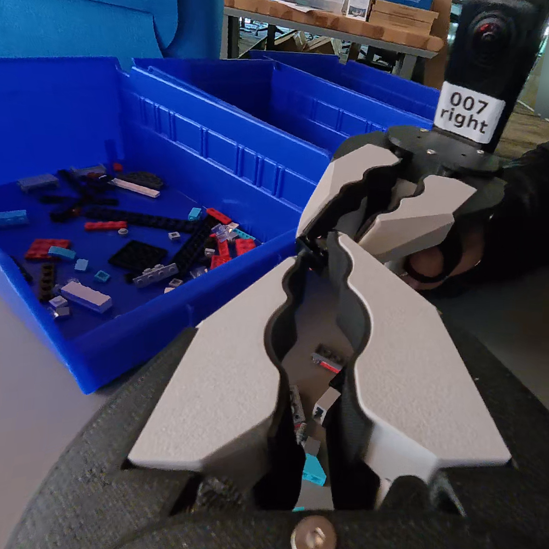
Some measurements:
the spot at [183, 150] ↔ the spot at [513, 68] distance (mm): 288
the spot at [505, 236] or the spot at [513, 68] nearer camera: spot at [513, 68]
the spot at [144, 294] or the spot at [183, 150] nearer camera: spot at [144, 294]
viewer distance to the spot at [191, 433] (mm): 69
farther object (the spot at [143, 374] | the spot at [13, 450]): spot at [13, 450]
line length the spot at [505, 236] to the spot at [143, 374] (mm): 333
